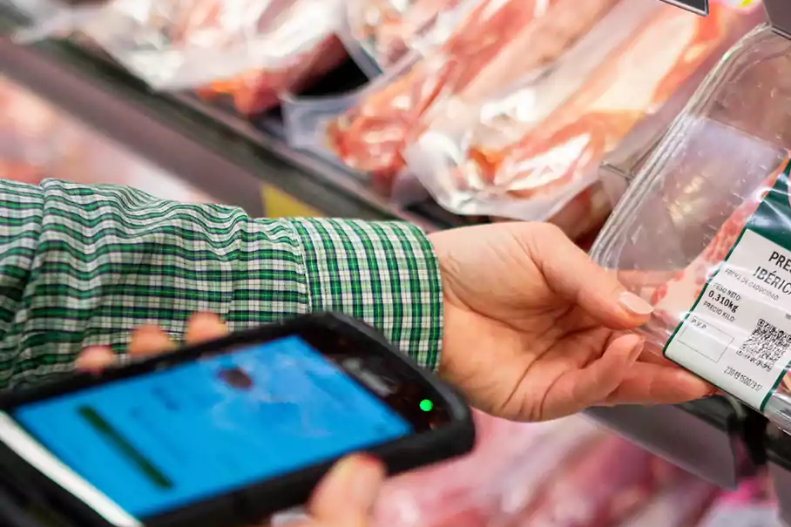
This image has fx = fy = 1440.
**Question:** If I'm looking through this camera, how far away is pixel (278, 490), in inches?
**Answer:** About 18.5 inches.

**Question:** Does the camera see the shirt cuff @ (377, 280) from a shorter distance than the phone screen @ (209, 424)?
**Answer:** No.

**Question:** Pixel (606, 375) — depth, in inches?
**Answer:** About 23.3 inches.

